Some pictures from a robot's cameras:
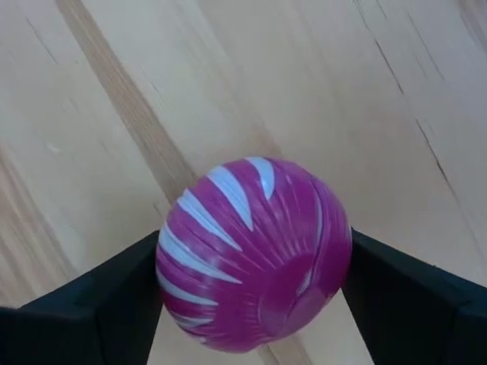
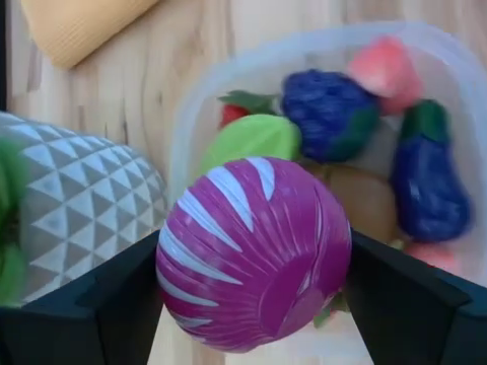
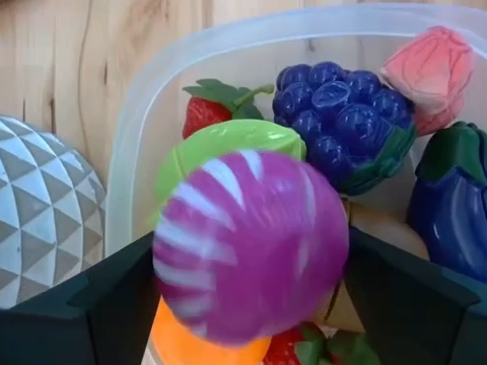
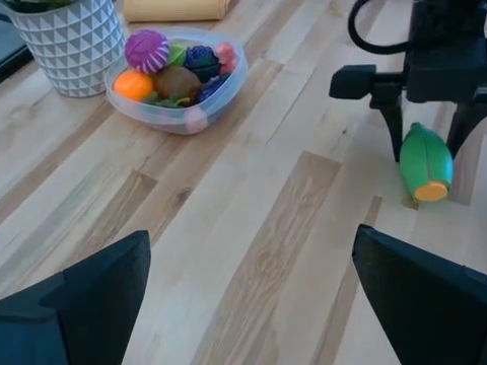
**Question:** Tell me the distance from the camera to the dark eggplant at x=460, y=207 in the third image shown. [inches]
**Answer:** 5.0 inches or so.

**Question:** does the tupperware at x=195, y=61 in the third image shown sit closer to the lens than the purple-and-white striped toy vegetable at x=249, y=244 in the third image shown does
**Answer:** no

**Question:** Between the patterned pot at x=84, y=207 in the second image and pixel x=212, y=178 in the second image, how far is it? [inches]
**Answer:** Just about 4.3 inches.

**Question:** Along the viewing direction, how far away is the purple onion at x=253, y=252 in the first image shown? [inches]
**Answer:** It's roughly 3.0 inches from the lens.

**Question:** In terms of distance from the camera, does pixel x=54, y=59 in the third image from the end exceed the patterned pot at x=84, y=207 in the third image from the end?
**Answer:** yes

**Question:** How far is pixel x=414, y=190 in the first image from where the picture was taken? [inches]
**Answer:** Estimated at 4.7 inches.

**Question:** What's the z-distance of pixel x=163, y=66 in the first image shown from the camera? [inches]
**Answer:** Around 4.5 inches.

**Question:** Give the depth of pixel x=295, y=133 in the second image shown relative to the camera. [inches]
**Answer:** Estimated at 6.8 inches.

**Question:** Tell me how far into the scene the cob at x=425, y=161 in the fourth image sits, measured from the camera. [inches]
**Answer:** 13.2 inches or so.

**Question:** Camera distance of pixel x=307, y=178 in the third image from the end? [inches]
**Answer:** 3.4 inches from the camera.

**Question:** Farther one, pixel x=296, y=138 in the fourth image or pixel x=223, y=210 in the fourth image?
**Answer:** Pixel x=296, y=138 in the fourth image is farther.

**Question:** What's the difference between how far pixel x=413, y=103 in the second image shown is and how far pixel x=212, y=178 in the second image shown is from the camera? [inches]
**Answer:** by 3.6 inches

